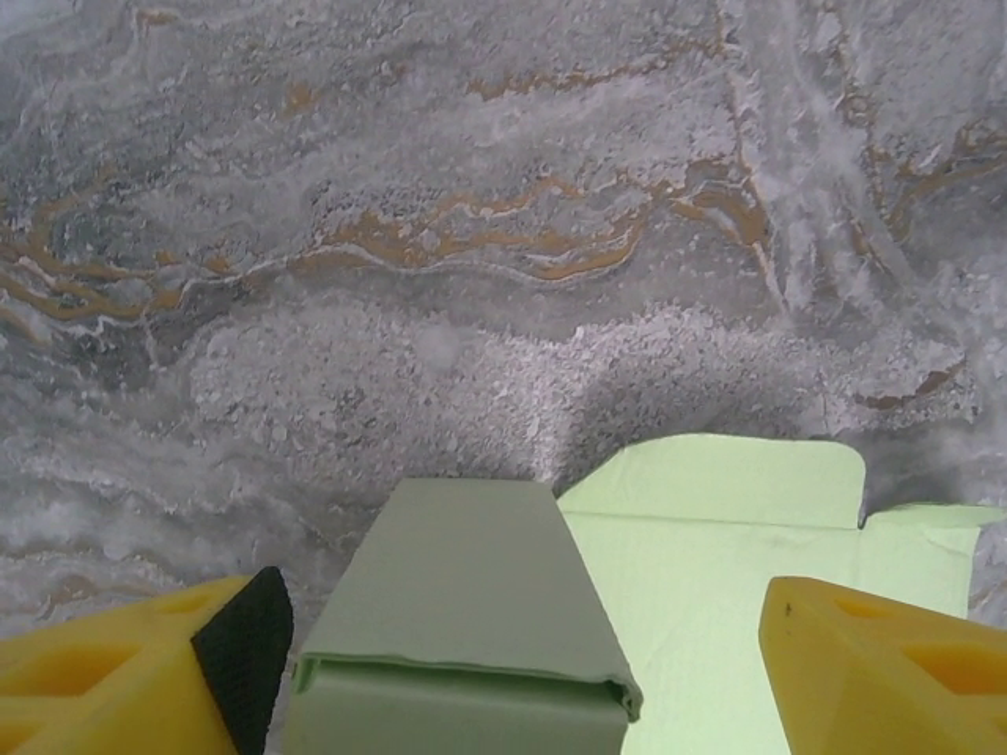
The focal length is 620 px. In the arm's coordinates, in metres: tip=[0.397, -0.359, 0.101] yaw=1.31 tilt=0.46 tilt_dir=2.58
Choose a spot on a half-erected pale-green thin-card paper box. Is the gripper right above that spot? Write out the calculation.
Half-erected pale-green thin-card paper box: pixel (463, 637)
Where the gripper would land: (519, 610)
Gap right in the image: about -0.009 m
Gap up in the image: about 0.001 m
Image right, in the arm's axes = (cos(yaw), sin(yaw)) = (cos(1.31), sin(1.31)) = (0.258, 0.966)
Image up, in the arm's axes = (-sin(yaw), cos(yaw)) = (-0.966, 0.258)
Move = gap right * image right + gap up * image up = -0.009 * (0.258, 0.966) + 0.001 * (-0.966, 0.258) = (-0.003, -0.008) m
Target = tip + move = (0.397, -0.359) + (-0.003, -0.008) = (0.394, -0.367) m
Length of the move = sqrt((-0.003)^2 + (-0.008)^2) = 0.009 m
Lined up (within 0.02 m)? 0.009 < 0.02, so yes
